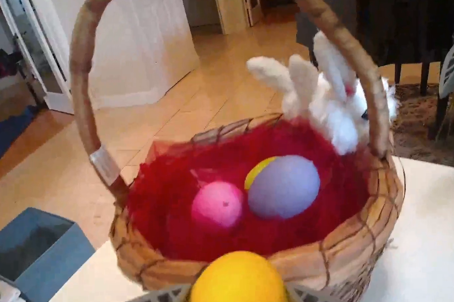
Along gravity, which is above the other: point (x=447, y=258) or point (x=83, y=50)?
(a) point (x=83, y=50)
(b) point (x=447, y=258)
a

